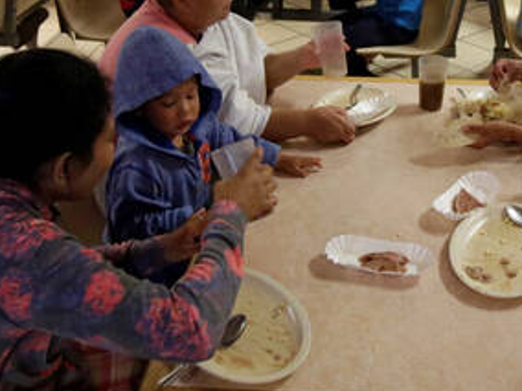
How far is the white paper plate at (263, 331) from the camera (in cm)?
123.5
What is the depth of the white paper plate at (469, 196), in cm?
166.0
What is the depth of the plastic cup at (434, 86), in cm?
202.1
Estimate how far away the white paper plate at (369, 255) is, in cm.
145.2
